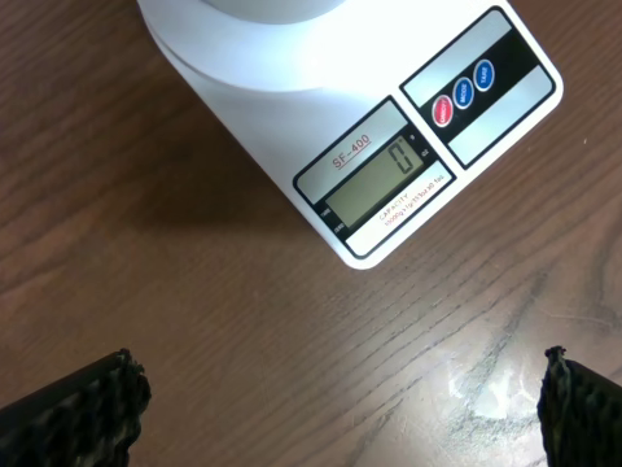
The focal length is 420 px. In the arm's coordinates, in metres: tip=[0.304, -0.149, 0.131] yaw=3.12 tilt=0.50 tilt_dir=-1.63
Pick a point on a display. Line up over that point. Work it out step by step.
Display: at (388, 170)
Spot straight below the gripper: (339, 305)
Error right in the picture ≈ 0.023 m
Error up in the picture ≈ 0.073 m
Picture right, in the arm's axes = (cos(yaw), sin(yaw)) = (cos(3.12), sin(3.12)) = (-1.000, 0.022)
Picture up, in the arm's axes = (-sin(yaw), cos(yaw)) = (-0.022, -1.000)
Move = error right × picture right + error up × picture up = 0.023 × (-1.000, 0.022) + 0.073 × (-0.022, -1.000) = (-0.025, -0.072) m
New position = tip + move = (0.304, -0.149) + (-0.025, -0.072) = (0.279, -0.221) m
Distance to move = √((-0.025)² + (-0.072)²) = 0.076 m
Lined up before the move (within 0.02 m)? 0.076 ≥ 0.02, so no
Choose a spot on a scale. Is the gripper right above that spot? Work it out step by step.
Scale: at (376, 95)
Spot straight below the gripper: (339, 305)
Error right in the picture ≈ 0.017 m
Error up in the picture ≈ 0.109 m
Picture right, in the arm's axes = (cos(yaw), sin(yaw)) = (cos(3.12), sin(3.12)) = (-1.000, 0.022)
Picture up, in the arm's axes = (-sin(yaw), cos(yaw)) = (-0.022, -1.000)
Move = error right × picture right + error up × picture up = 0.017 × (-1.000, 0.022) + 0.109 × (-0.022, -1.000) = (-0.019, -0.109) m
New position = tip + move = (0.304, -0.149) + (-0.019, -0.109) = (0.285, -0.258) m
Distance to move = √((-0.019)² + (-0.109)²) = 0.111 m
Lined up (within 0.02 m)? 0.111 ≥ 0.02, so no
